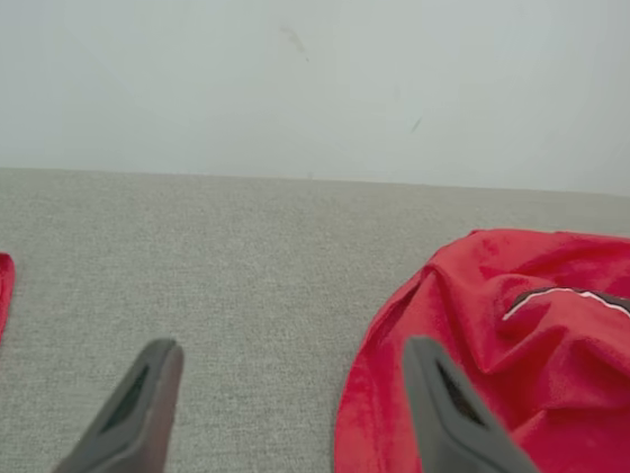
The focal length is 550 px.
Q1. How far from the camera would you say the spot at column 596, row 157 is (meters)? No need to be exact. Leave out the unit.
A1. 0.76

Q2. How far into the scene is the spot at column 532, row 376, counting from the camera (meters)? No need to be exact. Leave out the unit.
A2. 0.22

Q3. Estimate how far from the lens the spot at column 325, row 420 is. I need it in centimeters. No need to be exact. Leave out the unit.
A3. 22

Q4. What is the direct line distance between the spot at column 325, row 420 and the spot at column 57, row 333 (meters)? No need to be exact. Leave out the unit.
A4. 0.13

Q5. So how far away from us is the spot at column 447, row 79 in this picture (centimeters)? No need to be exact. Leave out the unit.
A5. 67

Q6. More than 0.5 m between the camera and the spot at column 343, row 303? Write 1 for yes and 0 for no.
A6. 0

